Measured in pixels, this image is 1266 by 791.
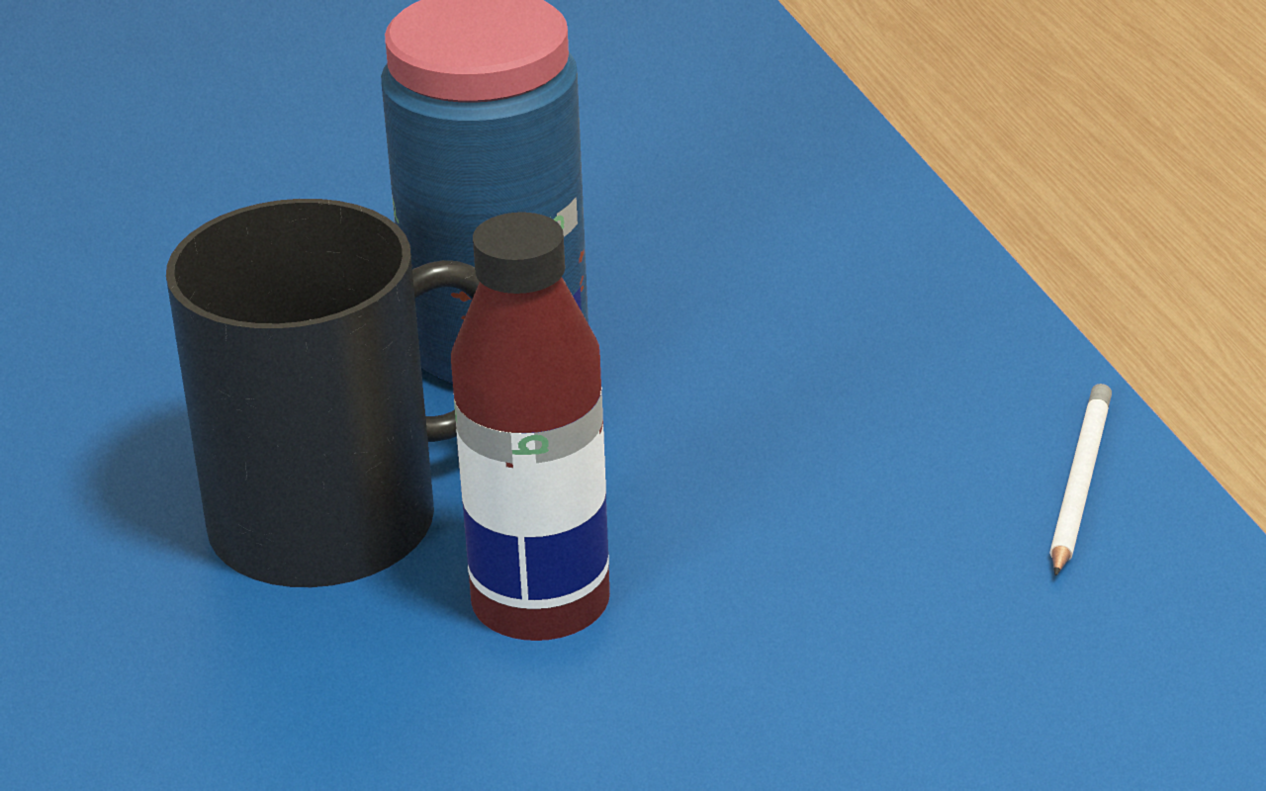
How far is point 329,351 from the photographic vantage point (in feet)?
2.819

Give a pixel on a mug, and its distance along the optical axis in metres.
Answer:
[308, 392], 0.866 metres

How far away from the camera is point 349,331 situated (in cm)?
85.9

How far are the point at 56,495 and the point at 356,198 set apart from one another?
24.1cm

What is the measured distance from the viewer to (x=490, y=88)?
933 millimetres

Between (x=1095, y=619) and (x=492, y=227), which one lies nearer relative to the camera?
(x=492, y=227)

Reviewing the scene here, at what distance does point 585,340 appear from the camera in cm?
83.6

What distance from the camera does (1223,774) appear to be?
823mm

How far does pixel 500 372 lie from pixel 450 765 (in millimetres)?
134

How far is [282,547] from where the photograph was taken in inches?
35.65

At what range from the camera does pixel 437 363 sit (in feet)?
3.313

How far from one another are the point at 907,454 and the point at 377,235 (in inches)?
8.87

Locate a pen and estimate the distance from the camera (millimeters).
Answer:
(1080, 477), 944 millimeters

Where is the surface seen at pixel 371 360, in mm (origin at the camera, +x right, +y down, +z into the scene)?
(-92, -12, 872)

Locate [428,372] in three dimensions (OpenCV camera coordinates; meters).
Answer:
(-0.084, -0.009, 1.017)

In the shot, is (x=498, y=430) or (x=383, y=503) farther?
(x=383, y=503)

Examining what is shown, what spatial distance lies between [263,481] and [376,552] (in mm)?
54

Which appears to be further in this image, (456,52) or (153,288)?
(153,288)

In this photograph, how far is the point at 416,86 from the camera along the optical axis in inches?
37.02
